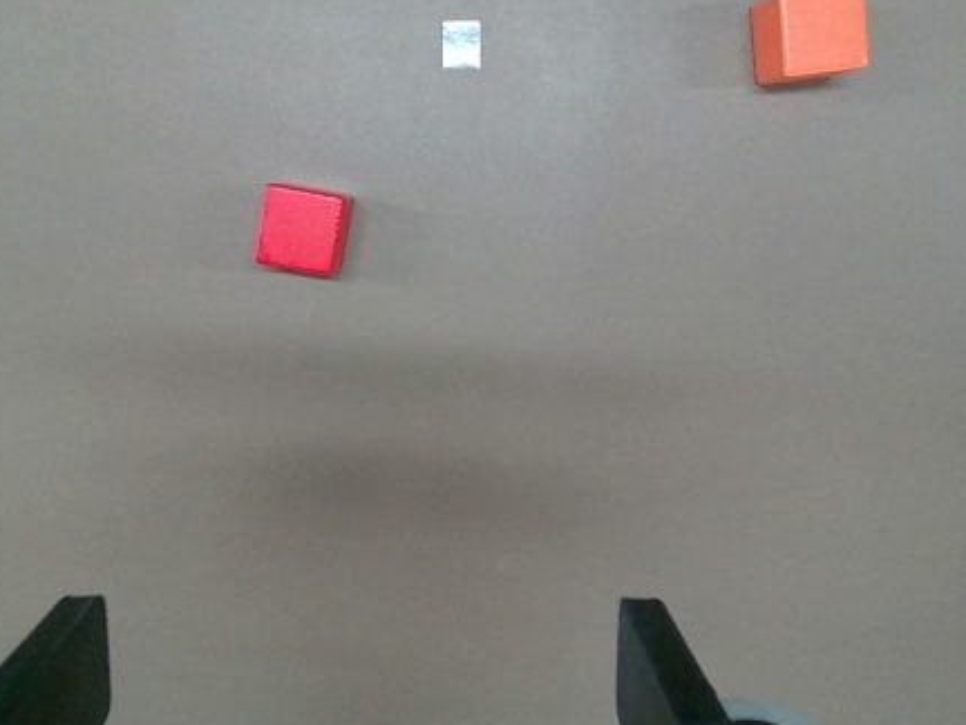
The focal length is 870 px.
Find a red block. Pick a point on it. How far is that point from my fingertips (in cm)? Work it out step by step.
Where the fingertips would meet: at (366, 619), depth ≈ 16.4 cm
Red block: at (307, 220), depth ≈ 52.1 cm
Forward = object depth − fingertip depth = 52.1 − 16.4 = 35.7 cm
Right of the fingertips ≈ -5.8 cm
Down from the fingertips ≈ -10.5 cm
Total distance = √(forward² + right² + down²) = √(35.7² + (-5.8)² + (-10.5)²) = 37.7 cm
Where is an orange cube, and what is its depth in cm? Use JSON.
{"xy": [808, 30], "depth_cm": 50.1}
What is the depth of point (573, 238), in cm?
56.5
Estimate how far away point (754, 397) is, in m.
0.577
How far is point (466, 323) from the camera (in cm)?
57.3
